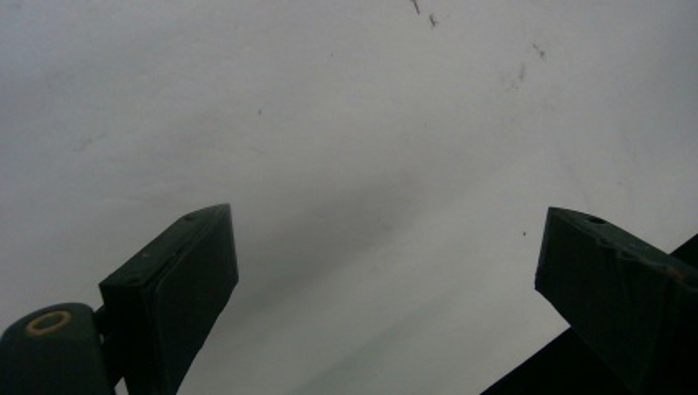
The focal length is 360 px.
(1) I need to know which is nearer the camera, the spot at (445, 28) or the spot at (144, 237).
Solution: spot at (144, 237)
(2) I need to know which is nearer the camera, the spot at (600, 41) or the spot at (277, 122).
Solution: spot at (277, 122)
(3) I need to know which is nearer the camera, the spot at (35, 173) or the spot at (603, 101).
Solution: spot at (35, 173)
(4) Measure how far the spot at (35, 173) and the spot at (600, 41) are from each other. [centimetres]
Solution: 23.2
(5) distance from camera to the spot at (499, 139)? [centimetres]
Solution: 15.4
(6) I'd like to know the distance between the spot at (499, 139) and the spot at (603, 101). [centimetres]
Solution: 5.8
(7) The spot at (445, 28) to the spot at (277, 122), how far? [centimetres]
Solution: 7.8
